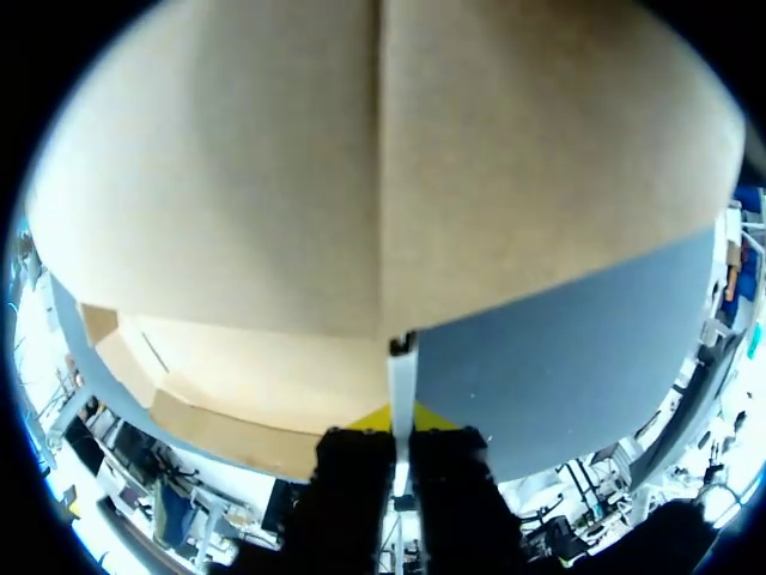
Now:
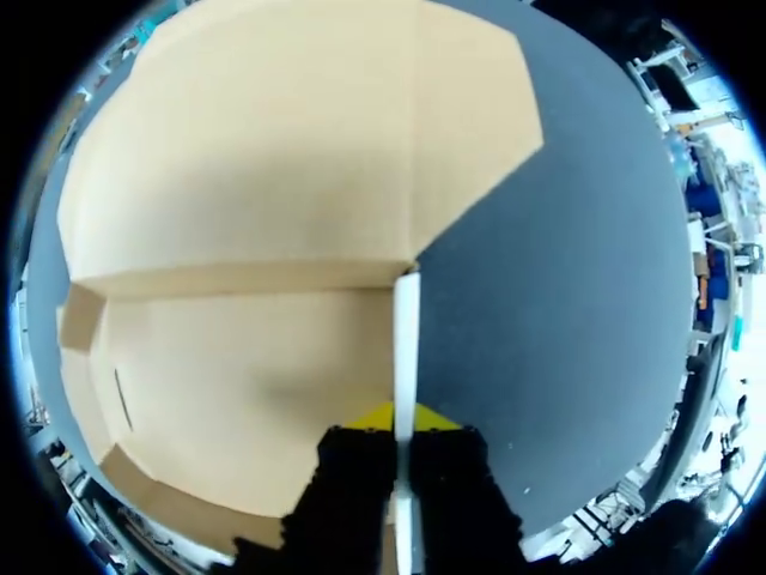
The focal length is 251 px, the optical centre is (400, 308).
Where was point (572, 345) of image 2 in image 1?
[543, 316]
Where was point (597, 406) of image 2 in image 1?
[570, 377]
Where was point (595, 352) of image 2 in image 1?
[571, 326]
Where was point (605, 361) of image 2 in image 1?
[582, 336]
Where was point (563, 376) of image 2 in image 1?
[530, 343]
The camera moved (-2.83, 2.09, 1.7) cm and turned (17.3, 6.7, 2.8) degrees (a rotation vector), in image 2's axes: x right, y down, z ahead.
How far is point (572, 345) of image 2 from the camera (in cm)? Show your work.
Same point in image 1: (543, 316)
Lens distortion: too large to triangulate
Depth by eye: about 12.1 cm
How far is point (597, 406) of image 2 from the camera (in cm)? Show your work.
Same point in image 1: (570, 377)
Lens distortion: too large to triangulate
Depth by eye: about 13.2 cm
